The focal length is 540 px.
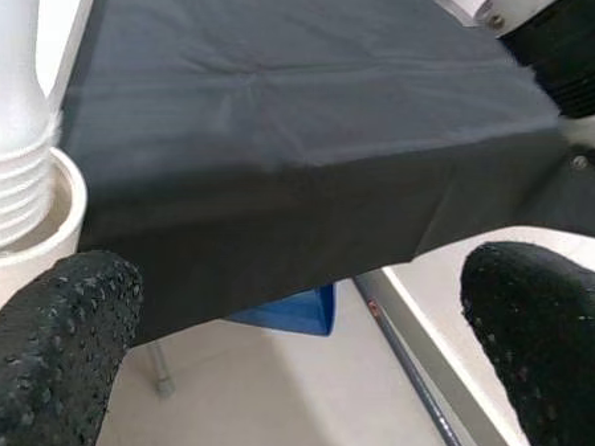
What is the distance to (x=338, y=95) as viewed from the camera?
329 millimetres

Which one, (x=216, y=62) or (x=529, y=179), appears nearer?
(x=216, y=62)

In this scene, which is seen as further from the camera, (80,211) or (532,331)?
(80,211)

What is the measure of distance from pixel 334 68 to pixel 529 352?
293 millimetres

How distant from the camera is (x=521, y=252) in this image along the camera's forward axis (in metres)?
0.094

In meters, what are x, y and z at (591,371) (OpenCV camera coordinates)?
(0.038, 0.019, 0.072)

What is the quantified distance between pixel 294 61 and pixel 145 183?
153 mm

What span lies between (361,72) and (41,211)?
0.252 metres

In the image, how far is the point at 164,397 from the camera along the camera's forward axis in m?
0.868

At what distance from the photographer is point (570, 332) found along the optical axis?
7.6 centimetres

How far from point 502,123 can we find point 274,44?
17.2 centimetres

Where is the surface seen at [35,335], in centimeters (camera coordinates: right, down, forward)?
(-3.2, 1.4, 6.4)

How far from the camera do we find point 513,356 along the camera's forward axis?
0.087 m

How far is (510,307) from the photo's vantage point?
89mm

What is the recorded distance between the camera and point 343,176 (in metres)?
0.298

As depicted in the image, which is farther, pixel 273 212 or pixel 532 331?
pixel 273 212

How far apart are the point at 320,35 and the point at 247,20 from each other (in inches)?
2.12

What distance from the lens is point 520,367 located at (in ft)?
0.279

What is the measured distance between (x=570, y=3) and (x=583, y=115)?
4.0 centimetres

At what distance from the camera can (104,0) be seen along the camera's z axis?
0.308 metres

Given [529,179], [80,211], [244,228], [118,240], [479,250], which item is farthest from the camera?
[529,179]

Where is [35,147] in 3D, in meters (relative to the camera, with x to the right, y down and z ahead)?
(-0.072, -0.021, 0.143)

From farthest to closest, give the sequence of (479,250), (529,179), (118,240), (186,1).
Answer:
(529,179), (186,1), (118,240), (479,250)
